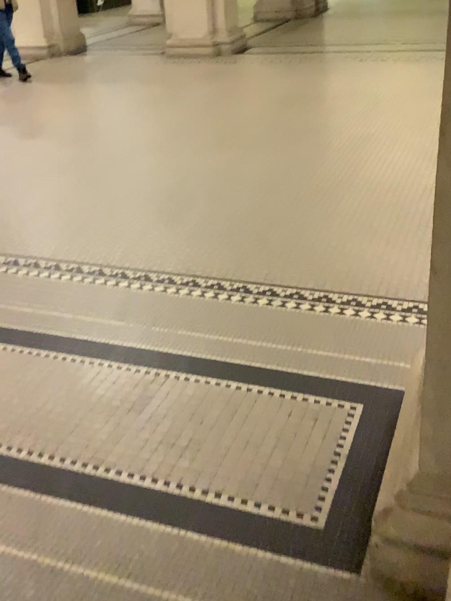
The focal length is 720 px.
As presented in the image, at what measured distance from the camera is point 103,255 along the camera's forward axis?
369 centimetres

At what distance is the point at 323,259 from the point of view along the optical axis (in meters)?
3.51

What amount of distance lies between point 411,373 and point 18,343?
1551 millimetres

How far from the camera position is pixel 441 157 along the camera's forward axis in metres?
1.42

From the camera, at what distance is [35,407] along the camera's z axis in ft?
8.31

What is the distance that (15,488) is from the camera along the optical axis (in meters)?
2.16

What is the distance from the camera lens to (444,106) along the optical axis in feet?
4.48

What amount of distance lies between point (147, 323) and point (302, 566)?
55.4 inches

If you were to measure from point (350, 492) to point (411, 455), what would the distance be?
31cm

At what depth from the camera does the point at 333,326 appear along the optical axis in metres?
2.92

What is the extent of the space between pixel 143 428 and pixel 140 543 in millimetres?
502

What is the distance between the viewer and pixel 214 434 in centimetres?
235

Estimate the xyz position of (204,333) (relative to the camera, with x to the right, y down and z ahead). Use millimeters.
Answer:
(-85, 133, 2944)

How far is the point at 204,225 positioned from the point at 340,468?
6.84 ft

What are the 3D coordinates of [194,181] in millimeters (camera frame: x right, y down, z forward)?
(-201, -779, 4659)

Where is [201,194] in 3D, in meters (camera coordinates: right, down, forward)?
(-0.15, -0.66, 4.44)

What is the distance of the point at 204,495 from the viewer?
211 centimetres

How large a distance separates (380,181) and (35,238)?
2098 mm
